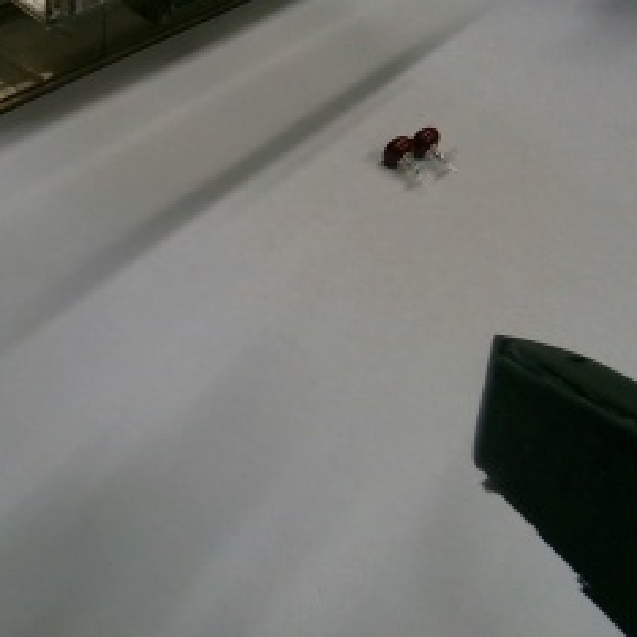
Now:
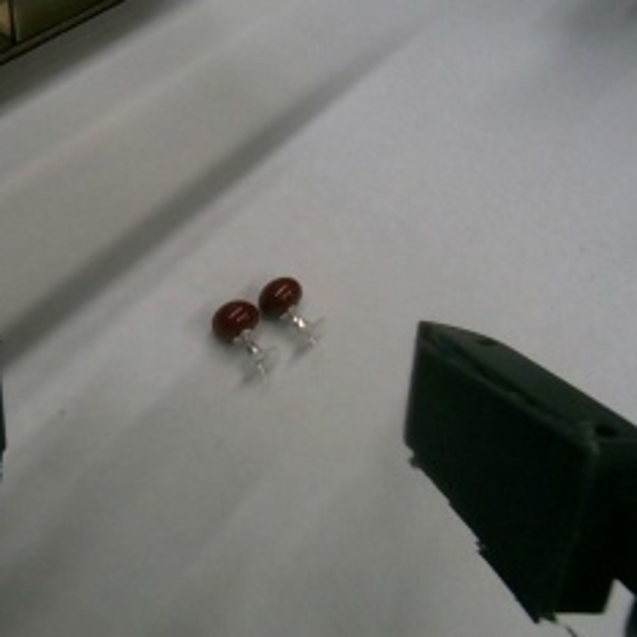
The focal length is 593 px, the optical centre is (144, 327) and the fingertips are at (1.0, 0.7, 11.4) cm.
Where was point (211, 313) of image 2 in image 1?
[380, 149]
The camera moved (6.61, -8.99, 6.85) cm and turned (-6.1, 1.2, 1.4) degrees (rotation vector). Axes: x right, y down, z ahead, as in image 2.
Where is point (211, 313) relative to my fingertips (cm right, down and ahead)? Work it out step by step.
Match in image 1: (380, 149)
Lens distortion: small
Without the rotation = (380, 149) rotated by (6.1, -1.2, -1.4) degrees = (369, 74)
Parallax in y = 74 - 313 = -239 px
Pixels from centre = 74 - 327 = -253 px
Depth = (focal length * move down - pixels from centre * move ahead) / parallax = (593 * (-8.99) - (-253) * 6.85) / (-239) = (-5331.07 - (-1733.05)) / (-239) = -3598.02 / (-239) = 15.1 cm
Right of the camera = (x - centre x) * depth / focal length = (211 - 144) * 15.1 / 593 = 1.7 cm
Down from the camera = (y - centre y) * depth / focal length = (313 - 327) * 15.1 / 593 = -0.4 cm
From the fingertips = (right, down, depth) - fingertips = (1.7, -0.4, 15.1) - (1.0, 0.7, 11.4) = (0.7, -1.1, 3.7) cm
Would closing now pinch that exact spot? no
